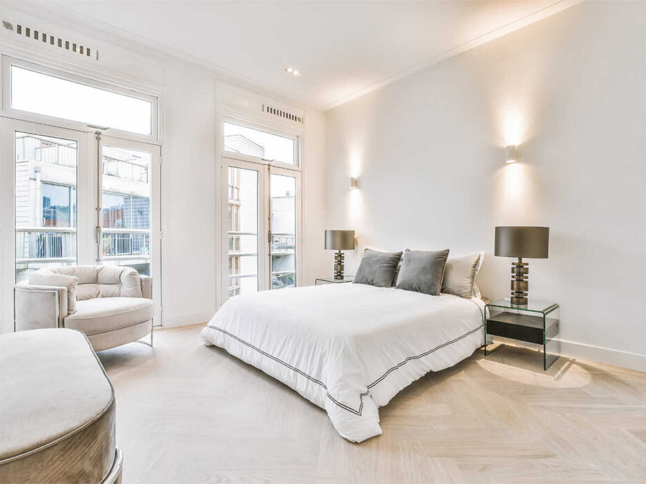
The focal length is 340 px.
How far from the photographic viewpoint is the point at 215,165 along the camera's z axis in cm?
430

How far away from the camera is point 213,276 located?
169 inches

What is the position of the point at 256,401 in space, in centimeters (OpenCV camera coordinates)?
(-43, 103, 220)

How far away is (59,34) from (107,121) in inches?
31.5

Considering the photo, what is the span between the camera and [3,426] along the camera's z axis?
2.83 ft

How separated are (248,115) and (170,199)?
1.57 metres

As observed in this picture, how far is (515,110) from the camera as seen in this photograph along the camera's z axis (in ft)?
10.7

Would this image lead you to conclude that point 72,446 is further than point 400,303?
No

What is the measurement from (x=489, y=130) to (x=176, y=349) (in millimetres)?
3757

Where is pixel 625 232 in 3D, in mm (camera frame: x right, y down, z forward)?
(2393, -73, 2631)

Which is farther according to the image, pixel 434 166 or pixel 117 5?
pixel 434 166

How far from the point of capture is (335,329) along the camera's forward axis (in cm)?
215

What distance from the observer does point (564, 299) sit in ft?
9.65

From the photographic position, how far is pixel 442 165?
12.7 ft

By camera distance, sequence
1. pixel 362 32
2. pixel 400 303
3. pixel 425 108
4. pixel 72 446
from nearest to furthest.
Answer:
pixel 72 446
pixel 400 303
pixel 362 32
pixel 425 108

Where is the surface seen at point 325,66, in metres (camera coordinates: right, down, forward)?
(0.03, -2.11, 4.10)

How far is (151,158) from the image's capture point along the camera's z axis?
3.82m

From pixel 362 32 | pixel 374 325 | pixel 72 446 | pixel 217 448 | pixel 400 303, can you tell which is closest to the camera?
pixel 72 446

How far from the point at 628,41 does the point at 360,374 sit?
327 cm

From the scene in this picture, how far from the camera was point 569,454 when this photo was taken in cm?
162

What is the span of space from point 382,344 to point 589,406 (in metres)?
1.32

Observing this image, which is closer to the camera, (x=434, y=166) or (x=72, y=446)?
(x=72, y=446)

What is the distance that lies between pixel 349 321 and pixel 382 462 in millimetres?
870
